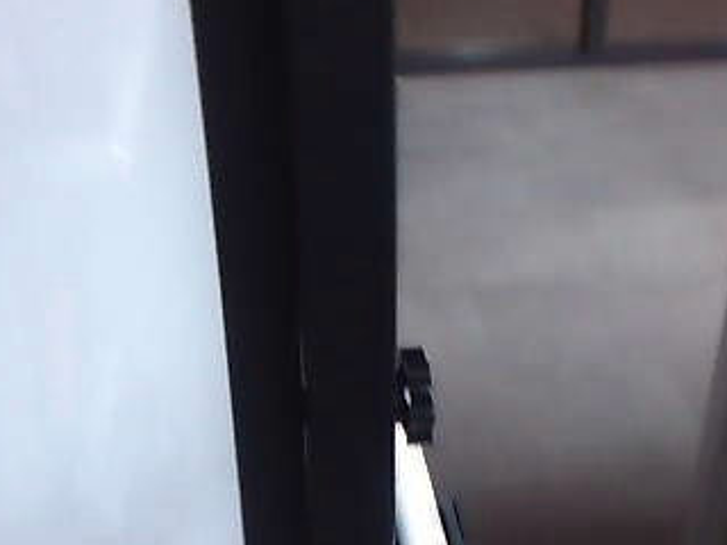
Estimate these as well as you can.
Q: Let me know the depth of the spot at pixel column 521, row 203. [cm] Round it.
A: 235 centimetres from the camera.
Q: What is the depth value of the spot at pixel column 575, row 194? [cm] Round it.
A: It's roughly 239 centimetres from the lens.
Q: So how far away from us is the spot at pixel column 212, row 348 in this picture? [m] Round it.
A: Depth: 0.24 metres.
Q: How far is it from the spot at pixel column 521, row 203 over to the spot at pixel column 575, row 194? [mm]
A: The distance is about 142 millimetres.
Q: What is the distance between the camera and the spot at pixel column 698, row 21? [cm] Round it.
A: About 300 centimetres.
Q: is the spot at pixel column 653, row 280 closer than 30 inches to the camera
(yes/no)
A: No.
